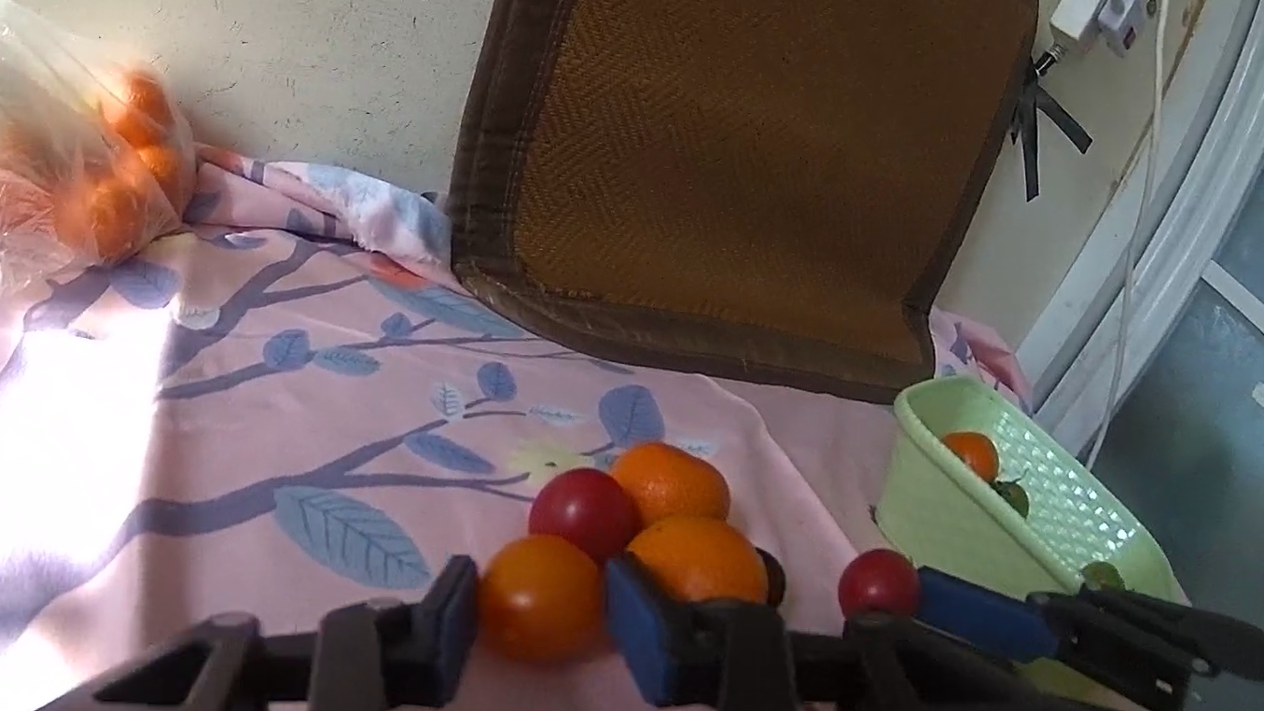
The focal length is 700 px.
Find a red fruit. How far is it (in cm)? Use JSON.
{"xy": [880, 579], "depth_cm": 18.3}
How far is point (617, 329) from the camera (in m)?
0.32
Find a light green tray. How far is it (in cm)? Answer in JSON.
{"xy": [942, 517], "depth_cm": 24.3}
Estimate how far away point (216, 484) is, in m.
0.16
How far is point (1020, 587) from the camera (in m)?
0.22
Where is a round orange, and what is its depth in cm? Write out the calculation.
Location: (537, 588)
Opposite edges: (540, 536), (540, 662)
Size in the image = 662 - 536 = 126 px
Physical size ≈ 2.9 cm
Depth = focal length * physical size / size in the image = 700 * 2.9 / 126 = 16.1 cm
